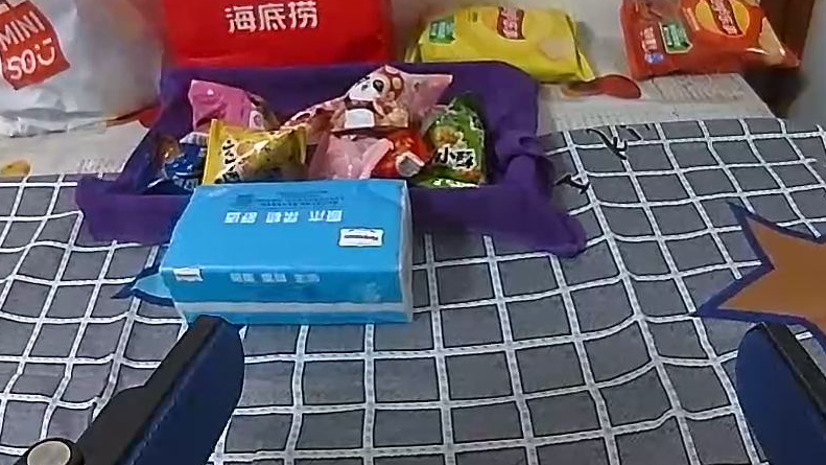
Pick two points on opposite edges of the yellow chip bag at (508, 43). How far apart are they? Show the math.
Real size ~ 16.6 cm
Edges: (418, 37), (578, 48)
Size in pixels = sqrt((578 - 418)**2 + (48 - 37)**2) = 160 px
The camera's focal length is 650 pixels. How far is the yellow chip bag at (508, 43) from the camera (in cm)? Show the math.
Depth = focal length * real size / size in pixels = 650 * 16.6 / 160 = 67.4 cm
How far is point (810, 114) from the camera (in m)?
0.733
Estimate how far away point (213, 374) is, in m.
0.098
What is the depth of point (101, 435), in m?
0.072
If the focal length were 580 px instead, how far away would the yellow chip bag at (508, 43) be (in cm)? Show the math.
Depth = focal length * real size / size in pixels = 580 * 16.6 / 160 = 60.2 cm
